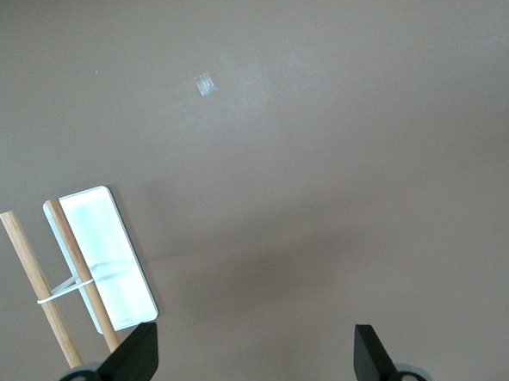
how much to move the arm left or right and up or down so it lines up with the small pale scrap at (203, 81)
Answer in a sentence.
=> To line the gripper up with the small pale scrap at (203, 81), it should move 10.3 cm to the left and 21.9 cm up.
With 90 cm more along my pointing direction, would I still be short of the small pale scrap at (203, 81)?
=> no
